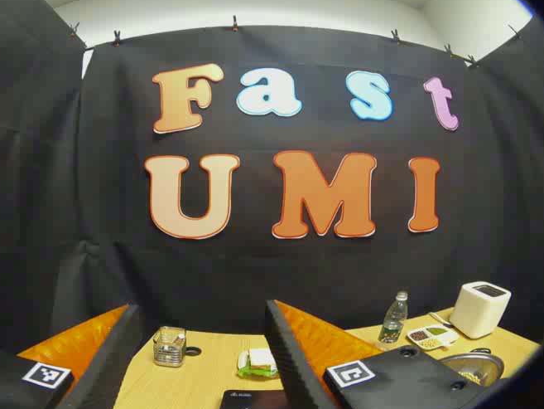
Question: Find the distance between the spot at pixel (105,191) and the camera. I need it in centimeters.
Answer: Approximately 76.5 cm.

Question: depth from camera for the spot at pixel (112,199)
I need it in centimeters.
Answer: 77.8 cm or so.

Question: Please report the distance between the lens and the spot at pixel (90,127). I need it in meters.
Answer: Close to 0.727 m.

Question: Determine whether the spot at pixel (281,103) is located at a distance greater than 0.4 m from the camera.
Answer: yes

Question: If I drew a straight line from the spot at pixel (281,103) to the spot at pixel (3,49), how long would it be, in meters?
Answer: It's about 0.903 m.

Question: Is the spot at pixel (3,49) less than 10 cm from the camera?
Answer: no

